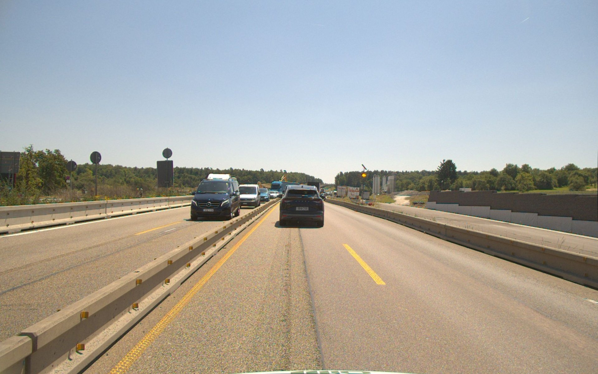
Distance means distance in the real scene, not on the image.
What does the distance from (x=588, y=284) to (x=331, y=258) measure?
16.2 feet

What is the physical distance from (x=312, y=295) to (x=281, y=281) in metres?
1.17

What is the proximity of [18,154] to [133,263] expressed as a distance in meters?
46.9

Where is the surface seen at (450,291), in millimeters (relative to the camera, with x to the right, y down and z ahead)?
(2262, 1585, 7776)

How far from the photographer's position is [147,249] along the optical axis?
488 inches

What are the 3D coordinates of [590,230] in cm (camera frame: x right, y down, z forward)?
(3635, 565, 6367)

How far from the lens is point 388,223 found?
2435cm

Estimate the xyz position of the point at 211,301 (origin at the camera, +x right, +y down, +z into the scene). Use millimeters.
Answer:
(-1232, 1497, 6728)

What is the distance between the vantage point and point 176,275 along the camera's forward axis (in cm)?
768

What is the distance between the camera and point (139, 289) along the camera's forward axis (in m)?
5.78

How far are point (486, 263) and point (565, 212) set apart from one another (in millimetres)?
67467

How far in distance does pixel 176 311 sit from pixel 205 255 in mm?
3633

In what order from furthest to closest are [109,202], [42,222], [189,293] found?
[109,202] → [42,222] → [189,293]

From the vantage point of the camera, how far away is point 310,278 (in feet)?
28.0

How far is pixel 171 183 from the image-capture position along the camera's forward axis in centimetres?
3859

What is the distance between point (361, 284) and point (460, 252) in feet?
21.0

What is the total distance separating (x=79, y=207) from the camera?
20.8 m

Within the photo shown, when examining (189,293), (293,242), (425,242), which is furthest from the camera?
(425,242)

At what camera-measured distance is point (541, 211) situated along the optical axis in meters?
77.5

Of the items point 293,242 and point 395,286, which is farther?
point 293,242

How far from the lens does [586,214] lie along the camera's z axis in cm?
6523

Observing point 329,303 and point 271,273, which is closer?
point 329,303

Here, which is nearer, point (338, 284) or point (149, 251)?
point (338, 284)
